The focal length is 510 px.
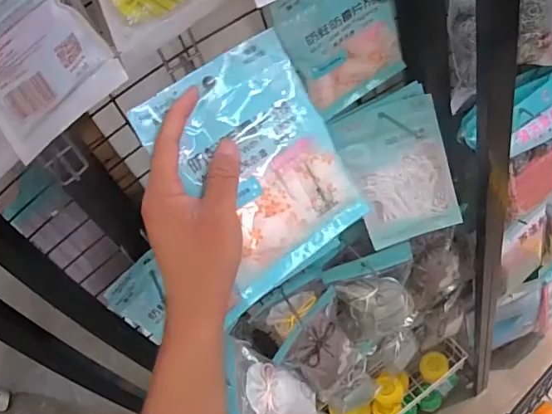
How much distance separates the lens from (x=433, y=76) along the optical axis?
0.59 metres

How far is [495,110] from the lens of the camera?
1.645ft

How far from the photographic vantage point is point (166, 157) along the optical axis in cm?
33.8

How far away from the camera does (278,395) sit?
669 mm

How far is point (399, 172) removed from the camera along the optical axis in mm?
607

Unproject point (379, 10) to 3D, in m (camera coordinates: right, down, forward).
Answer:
(0.094, -0.203, 0.493)

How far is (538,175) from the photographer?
671mm

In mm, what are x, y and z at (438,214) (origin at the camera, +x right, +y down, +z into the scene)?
(203, 8, 619)

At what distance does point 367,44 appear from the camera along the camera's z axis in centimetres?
50.5

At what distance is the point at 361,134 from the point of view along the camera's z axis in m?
0.58

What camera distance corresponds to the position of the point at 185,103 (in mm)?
352

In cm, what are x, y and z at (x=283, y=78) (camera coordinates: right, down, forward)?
(0.2, -9.7, 38.4)
